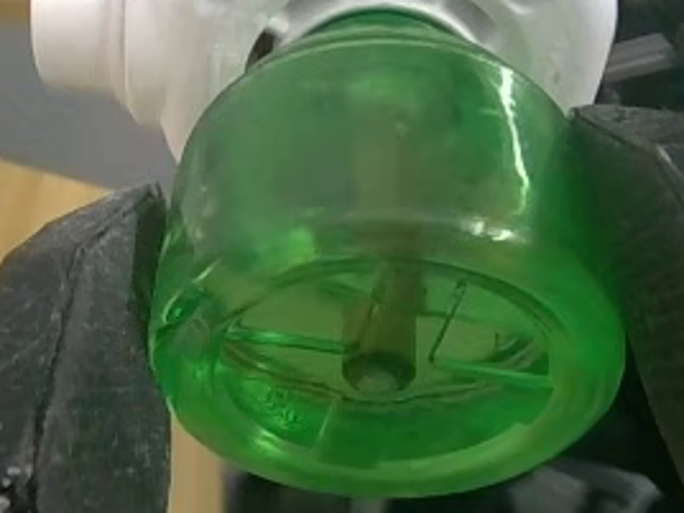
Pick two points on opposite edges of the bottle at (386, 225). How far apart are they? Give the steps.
True size ≈ 5.1 cm
Opposite edges: (386, 19), (386, 496)
Size in pixels = 496 − 19 = 477 px
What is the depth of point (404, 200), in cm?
8.7
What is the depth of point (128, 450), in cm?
8.0
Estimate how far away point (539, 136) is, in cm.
9.7
